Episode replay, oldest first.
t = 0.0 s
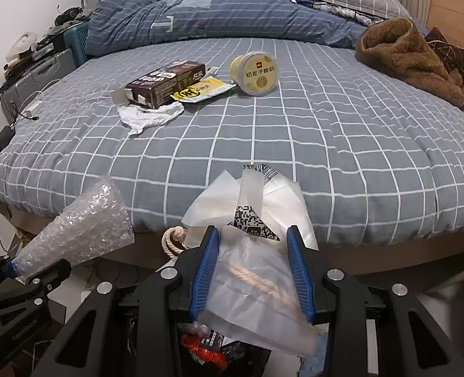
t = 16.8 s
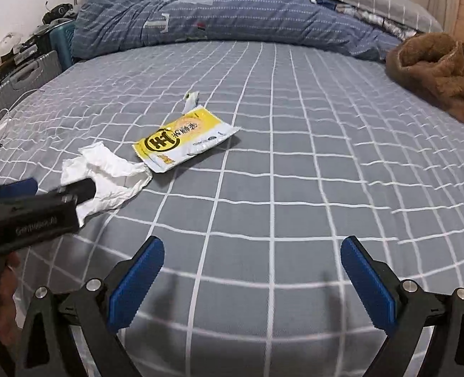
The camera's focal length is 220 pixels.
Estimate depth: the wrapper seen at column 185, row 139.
9.9 in
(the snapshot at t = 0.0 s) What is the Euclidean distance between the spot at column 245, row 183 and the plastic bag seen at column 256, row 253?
1.7 in
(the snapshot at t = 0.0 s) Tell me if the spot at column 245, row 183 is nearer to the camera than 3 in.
no
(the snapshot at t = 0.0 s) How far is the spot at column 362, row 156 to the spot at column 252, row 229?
9.2 in
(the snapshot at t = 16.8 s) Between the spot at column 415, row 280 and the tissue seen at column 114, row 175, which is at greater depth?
the tissue seen at column 114, row 175
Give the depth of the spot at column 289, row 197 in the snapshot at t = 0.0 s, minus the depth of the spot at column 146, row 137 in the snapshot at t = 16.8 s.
-5.5 in
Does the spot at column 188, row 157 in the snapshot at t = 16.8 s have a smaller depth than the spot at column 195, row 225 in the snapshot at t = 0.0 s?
no
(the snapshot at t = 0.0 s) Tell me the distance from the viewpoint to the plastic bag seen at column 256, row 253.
4.4 in
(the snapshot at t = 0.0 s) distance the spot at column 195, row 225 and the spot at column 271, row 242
1.8 in
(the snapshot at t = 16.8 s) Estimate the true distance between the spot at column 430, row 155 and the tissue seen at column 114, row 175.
17.0 in
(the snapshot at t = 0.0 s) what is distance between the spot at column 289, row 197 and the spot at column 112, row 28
48.0 in
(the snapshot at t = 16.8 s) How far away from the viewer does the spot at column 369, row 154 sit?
9.2 in
